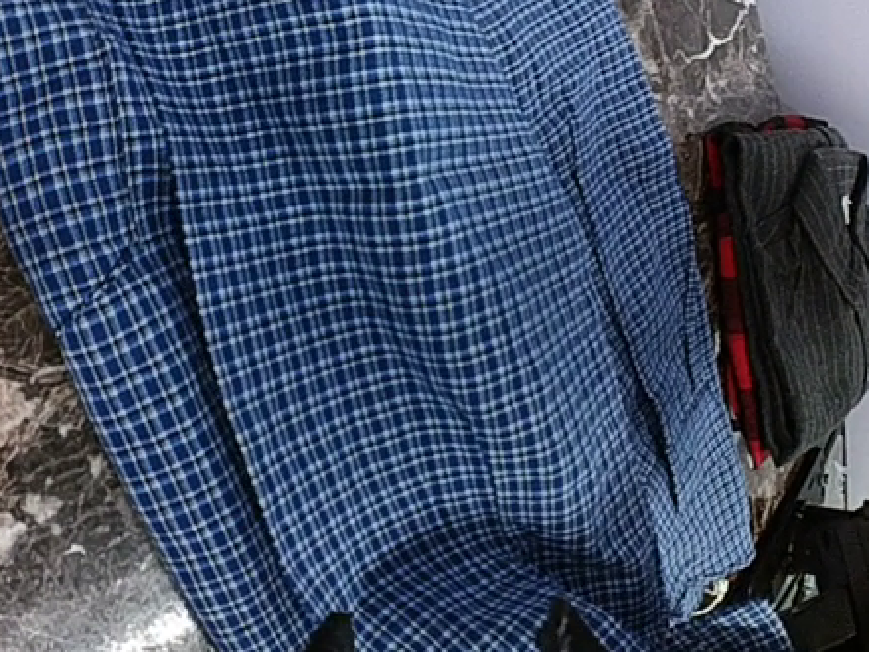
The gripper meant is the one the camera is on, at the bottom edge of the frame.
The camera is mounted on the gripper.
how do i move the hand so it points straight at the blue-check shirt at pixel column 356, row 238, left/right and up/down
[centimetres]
Correction is 2.5 centimeters to the left and 2.0 centimeters up.
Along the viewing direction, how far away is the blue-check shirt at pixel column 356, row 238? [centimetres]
Around 19.2 centimeters.
